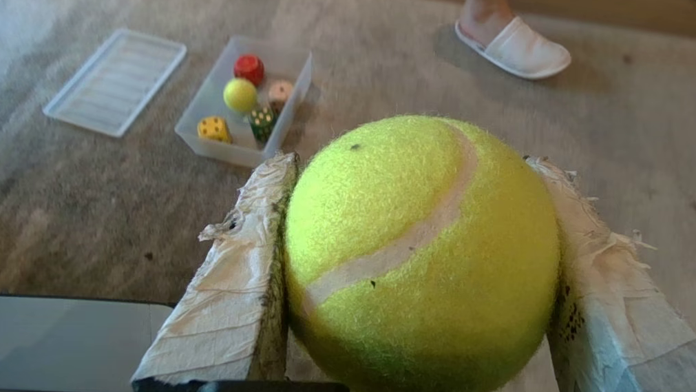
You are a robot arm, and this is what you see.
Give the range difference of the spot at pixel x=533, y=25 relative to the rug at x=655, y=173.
approximately 8.7 inches
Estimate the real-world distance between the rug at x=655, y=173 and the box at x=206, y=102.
approximately 36.7 inches
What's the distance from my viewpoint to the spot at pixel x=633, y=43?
approximately 40.4 inches
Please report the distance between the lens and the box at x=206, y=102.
approximately 37.6 inches
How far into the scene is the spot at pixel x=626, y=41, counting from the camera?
approximately 40.5 inches
